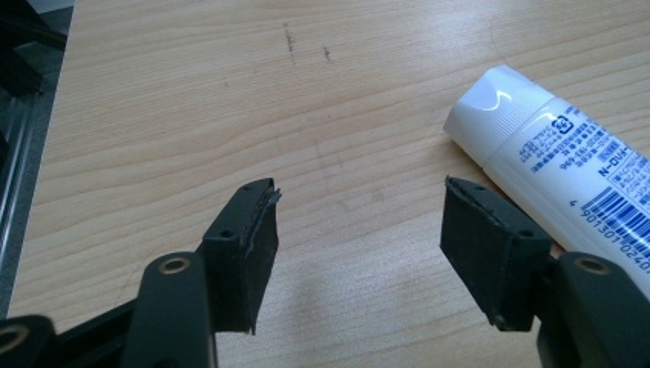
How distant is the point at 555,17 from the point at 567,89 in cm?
6.1

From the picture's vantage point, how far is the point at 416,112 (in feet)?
0.579

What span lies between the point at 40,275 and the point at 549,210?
217mm

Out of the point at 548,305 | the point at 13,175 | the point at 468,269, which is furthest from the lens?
the point at 13,175

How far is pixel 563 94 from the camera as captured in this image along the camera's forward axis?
0.571 ft

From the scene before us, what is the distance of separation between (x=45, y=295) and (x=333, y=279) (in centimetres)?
12.8

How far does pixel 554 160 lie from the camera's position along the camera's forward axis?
0.118 m

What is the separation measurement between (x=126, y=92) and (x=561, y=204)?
234 mm

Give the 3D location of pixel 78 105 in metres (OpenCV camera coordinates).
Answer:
(-0.152, -0.049, 0.203)

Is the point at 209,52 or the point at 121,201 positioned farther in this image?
the point at 209,52

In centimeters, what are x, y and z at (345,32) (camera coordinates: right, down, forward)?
(1.3, -9.7, 21.3)

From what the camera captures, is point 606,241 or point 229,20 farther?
point 229,20

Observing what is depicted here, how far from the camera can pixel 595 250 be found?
0.381ft

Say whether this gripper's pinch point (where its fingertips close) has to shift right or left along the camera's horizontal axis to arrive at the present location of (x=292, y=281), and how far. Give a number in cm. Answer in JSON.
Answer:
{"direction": "left", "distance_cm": 2.3}

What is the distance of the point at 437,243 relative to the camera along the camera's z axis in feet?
0.464

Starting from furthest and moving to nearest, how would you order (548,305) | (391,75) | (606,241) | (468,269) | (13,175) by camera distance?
(13,175), (391,75), (606,241), (468,269), (548,305)

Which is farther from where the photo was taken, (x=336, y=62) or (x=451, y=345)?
(x=336, y=62)

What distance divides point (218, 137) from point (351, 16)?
0.121 metres

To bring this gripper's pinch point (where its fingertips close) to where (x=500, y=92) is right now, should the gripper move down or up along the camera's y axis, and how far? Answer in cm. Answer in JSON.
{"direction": "up", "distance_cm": 4.3}

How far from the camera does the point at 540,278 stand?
69 mm

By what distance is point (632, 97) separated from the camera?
17.0cm

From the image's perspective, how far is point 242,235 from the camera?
0.237ft

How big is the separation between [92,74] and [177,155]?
101 mm

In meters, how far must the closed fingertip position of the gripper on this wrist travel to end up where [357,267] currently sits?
0.038

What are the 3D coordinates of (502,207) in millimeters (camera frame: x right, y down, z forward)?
(43, 6, 80)

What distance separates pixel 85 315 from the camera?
0.140 meters

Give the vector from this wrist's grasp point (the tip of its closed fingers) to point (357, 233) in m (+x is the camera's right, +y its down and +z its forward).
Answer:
(0.005, 0.014, 0.033)
